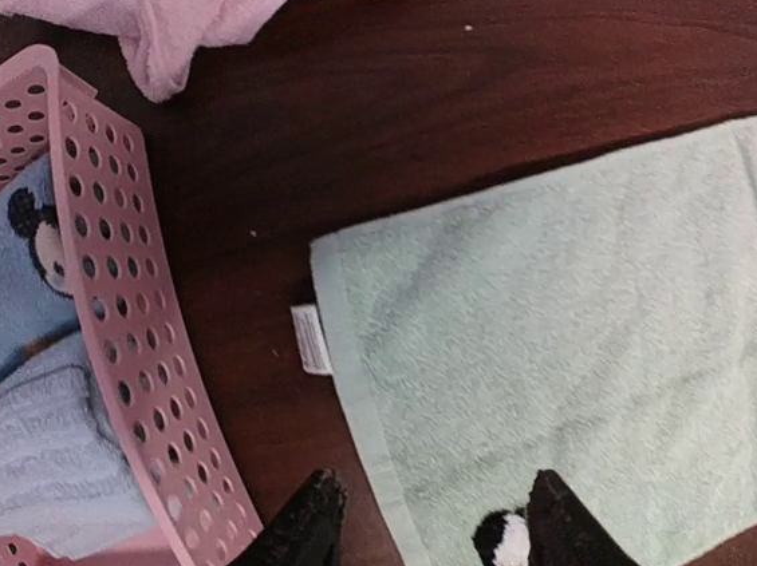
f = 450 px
> Relative to my gripper, is the green towel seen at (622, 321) on the left or the right? Use a full sentence.
Relative to the end effector, the green towel falls on the right.
> Relative to my gripper, is the white label seen at (306, 315) on the left or the right? Use a full sentence.
Relative to the end effector, the white label seen at (306, 315) falls on the left.
> tcp to the green towel along the approach axis, how far
Use a full sentence.
In the gripper's forward direction, the gap from the tips to the green towel measures 115 millimetres.
> Estimate how much forward motion is left before the fingertips draw even with the white label seen at (306, 315). Use a full sentence.
Looking down the gripper's axis, the fingertips are behind the white label seen at (306, 315) by 105 millimetres.
